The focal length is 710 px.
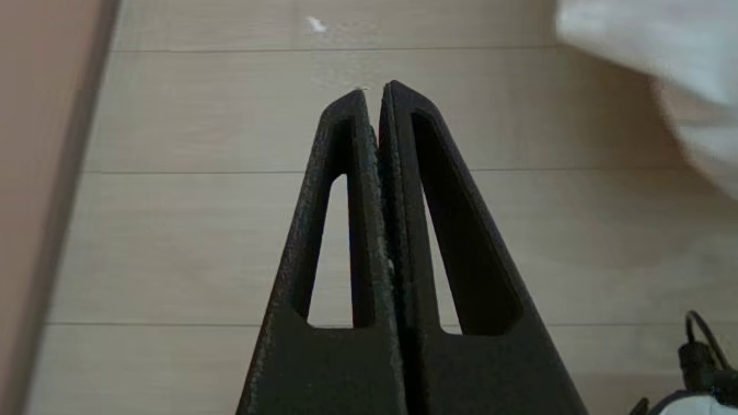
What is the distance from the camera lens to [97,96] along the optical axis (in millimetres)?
928

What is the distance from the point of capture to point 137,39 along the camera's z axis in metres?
0.977

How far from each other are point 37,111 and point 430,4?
562 millimetres

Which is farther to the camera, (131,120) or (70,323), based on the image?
(131,120)

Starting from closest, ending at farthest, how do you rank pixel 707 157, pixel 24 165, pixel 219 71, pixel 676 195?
pixel 707 157
pixel 24 165
pixel 676 195
pixel 219 71

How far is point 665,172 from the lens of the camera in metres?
0.895

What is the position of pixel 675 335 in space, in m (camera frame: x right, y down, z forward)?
(0.323, 0.133, 0.801)

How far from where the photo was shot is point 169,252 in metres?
0.831

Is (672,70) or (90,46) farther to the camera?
(90,46)

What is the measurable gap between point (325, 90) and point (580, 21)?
16.74 inches

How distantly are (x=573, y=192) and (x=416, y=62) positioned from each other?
0.887ft

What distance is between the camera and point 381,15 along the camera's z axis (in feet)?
3.338

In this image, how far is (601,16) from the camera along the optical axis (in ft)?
1.896

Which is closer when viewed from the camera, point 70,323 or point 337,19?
point 70,323

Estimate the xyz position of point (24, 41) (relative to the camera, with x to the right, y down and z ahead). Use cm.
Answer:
(-36.9, -17.8, 72.9)

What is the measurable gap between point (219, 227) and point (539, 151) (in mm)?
404

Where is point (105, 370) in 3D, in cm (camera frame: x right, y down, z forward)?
(-28.5, 17.5, 77.1)

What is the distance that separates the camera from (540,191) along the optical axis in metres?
0.883

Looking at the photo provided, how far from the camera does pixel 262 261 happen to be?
83.0 cm

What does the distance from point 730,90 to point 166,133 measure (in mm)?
643

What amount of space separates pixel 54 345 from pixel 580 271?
59.1cm

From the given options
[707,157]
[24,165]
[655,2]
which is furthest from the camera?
[24,165]

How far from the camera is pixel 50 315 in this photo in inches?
31.27
